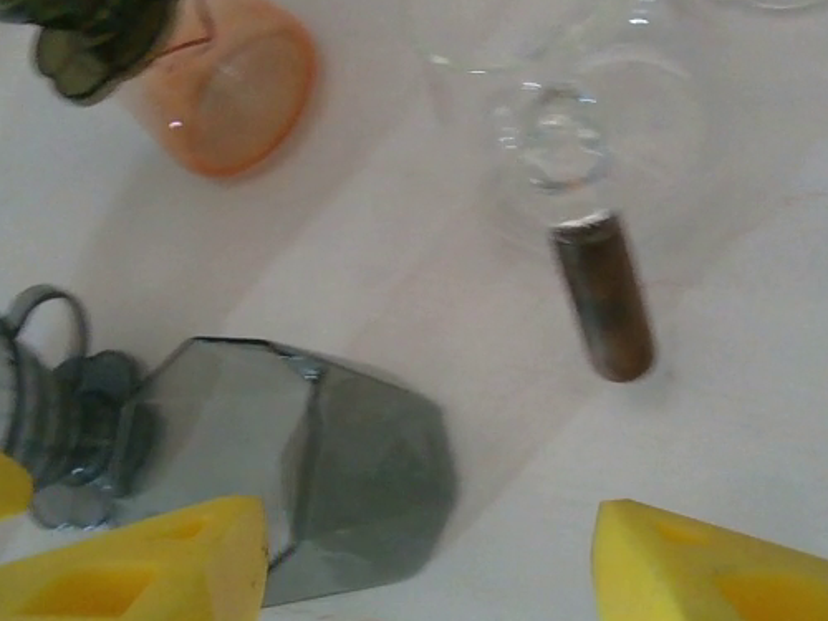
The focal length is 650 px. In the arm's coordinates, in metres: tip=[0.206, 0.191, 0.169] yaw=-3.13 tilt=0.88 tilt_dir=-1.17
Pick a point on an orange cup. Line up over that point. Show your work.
Orange cup: pixel (226, 81)
Spot straight below the gripper: (616, 523)
Error right in the image ≈ -0.201 m
Error up in the image ≈ 0.245 m
Image right, in the arm's axes = (cos(yaw), sin(yaw)) = (cos(-3.13), sin(-3.13)) = (-1.000, -0.012)
Image up, in the arm's axes = (-sin(yaw), cos(yaw)) = (0.012, -1.000)
Move = error right × image right + error up × image up = -0.201 × (-1.000, -0.012) + 0.245 × (0.012, -1.000) = (0.204, -0.243) m
New position = tip + move = (0.206, 0.191) + (0.204, -0.243) = (0.410, -0.052) m
Distance to move = √(0.204² + (-0.243)²) = 0.317 m
Lined up to begin with (within 0.02 m)? 0.317 ≥ 0.02, so no
